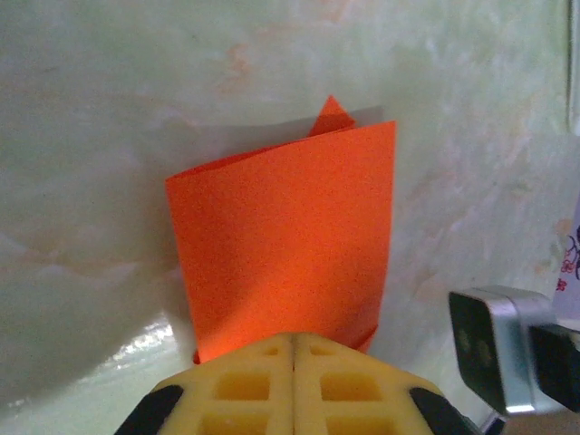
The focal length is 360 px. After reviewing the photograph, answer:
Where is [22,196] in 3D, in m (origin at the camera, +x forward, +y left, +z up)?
(0.072, 0.055, 0.004)

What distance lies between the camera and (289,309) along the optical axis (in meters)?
0.127

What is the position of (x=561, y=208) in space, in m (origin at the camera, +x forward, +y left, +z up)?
(0.427, -0.329, 0.010)

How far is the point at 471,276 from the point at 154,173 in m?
0.247

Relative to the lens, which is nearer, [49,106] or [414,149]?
[49,106]

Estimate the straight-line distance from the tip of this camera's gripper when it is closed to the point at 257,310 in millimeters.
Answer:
25

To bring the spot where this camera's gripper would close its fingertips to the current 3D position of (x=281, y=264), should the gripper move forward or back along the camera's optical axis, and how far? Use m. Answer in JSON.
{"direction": "forward", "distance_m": 0.025}

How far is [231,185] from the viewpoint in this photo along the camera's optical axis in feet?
0.332

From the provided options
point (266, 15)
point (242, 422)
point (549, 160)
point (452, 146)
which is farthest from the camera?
point (549, 160)

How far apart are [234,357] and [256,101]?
2.78 inches

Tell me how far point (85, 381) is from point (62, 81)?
0.234 ft

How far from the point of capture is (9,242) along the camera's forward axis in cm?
7.2

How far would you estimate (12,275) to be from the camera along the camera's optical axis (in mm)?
74

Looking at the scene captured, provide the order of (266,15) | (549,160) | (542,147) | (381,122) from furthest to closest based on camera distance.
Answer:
(549,160) → (542,147) → (381,122) → (266,15)

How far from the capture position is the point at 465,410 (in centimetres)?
33.0

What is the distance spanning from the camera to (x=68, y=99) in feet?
0.242

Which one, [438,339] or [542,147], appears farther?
[542,147]

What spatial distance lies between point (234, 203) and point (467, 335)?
111 millimetres

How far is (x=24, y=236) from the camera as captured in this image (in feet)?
0.242

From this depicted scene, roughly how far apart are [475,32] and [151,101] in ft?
0.595

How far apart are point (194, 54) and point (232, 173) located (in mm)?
32

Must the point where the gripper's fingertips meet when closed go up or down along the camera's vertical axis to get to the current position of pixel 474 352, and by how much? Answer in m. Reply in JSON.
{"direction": "down", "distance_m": 0.024}

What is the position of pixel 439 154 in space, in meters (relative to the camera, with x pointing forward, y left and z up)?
(0.189, -0.080, 0.033)

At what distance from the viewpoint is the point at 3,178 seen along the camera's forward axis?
0.228 feet

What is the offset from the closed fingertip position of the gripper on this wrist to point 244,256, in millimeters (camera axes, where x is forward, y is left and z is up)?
(14, 15, 18)

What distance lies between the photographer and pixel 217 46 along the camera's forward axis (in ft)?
0.306

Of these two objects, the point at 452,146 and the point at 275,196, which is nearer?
the point at 275,196
